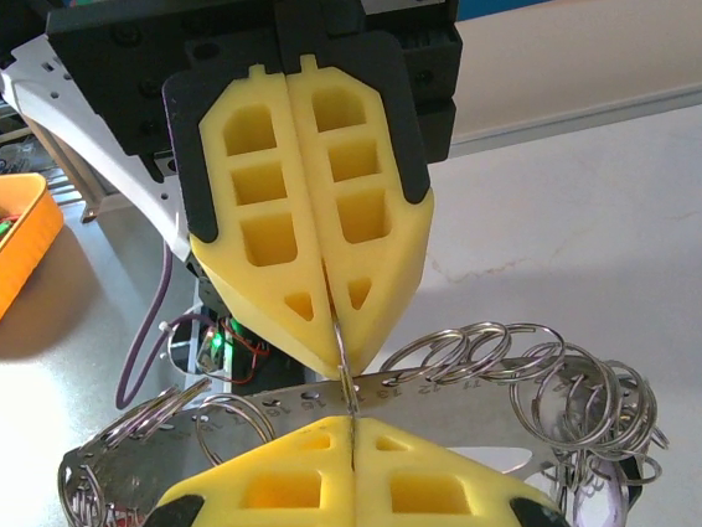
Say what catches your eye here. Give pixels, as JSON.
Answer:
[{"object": "steel rings", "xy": [574, 386]}]

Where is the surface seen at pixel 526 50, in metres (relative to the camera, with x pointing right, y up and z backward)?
(0.237, 0.289, -0.658)

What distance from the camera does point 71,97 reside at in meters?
0.365

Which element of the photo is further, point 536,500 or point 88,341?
point 88,341

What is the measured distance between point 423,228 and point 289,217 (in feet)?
0.090

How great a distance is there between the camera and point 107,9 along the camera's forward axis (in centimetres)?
10.9

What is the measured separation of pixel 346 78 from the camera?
104 mm

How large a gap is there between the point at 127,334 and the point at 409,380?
48.6cm

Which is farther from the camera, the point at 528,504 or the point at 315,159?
the point at 315,159

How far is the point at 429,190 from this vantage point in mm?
101

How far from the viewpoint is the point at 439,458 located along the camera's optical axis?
7.4cm

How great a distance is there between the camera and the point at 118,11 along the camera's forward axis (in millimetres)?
109

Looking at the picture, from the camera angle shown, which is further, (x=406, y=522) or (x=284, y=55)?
(x=284, y=55)

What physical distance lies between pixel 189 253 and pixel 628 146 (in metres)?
0.532

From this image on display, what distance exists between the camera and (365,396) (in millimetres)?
116

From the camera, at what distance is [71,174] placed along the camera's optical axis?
663 mm

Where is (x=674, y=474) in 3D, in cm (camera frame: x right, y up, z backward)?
(23.6, -15.4, -35.3)

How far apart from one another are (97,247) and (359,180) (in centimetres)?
63.1
